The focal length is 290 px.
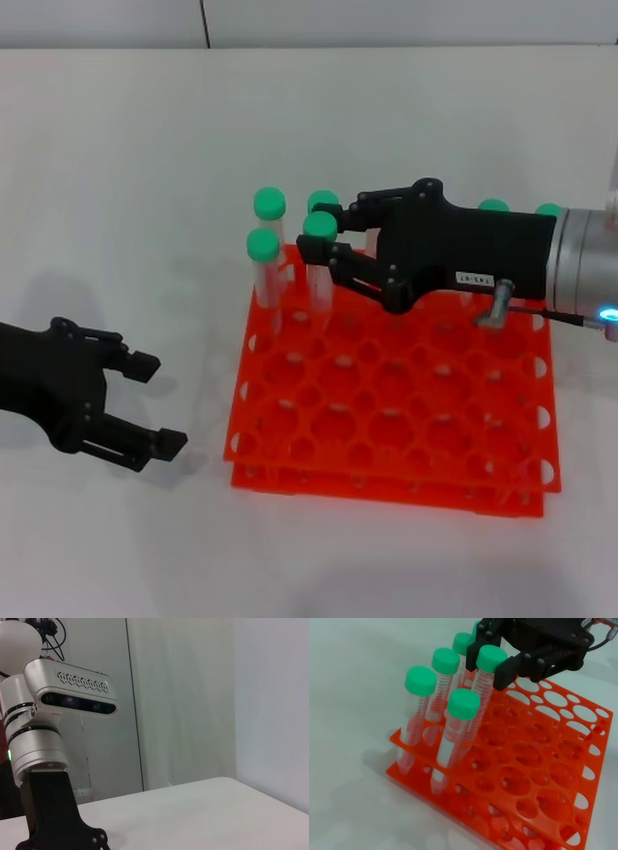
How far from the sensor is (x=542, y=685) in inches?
14.17

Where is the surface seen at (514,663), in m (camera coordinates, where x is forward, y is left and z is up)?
(0.195, -0.036, 0.048)

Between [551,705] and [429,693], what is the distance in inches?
7.06

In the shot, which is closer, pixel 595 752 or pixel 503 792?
pixel 503 792

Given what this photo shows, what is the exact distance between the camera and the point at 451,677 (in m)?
0.232

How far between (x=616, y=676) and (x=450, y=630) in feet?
1.032

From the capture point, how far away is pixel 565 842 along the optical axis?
202mm

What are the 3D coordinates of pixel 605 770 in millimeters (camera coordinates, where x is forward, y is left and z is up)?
(356, -174, -42)

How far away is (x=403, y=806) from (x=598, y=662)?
48.8 cm

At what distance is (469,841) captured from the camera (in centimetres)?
24.4

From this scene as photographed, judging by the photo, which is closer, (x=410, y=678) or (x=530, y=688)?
(x=410, y=678)

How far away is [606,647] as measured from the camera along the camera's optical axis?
24.77 inches

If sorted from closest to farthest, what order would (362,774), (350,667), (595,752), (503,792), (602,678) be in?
(503,792), (362,774), (595,752), (350,667), (602,678)

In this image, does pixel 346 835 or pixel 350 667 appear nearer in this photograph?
pixel 346 835

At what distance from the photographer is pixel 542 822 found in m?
0.210

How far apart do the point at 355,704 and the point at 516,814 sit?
0.213 meters

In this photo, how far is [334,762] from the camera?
0.267m

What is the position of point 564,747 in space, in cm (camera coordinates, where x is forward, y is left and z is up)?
(29.8, -10.4, -1.3)

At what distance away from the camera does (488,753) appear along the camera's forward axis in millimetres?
245

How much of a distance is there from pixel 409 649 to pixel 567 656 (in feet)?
0.900

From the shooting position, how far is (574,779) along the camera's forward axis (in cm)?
25.9

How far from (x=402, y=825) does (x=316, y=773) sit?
0.088 metres

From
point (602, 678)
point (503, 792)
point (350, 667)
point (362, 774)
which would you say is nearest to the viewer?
point (503, 792)
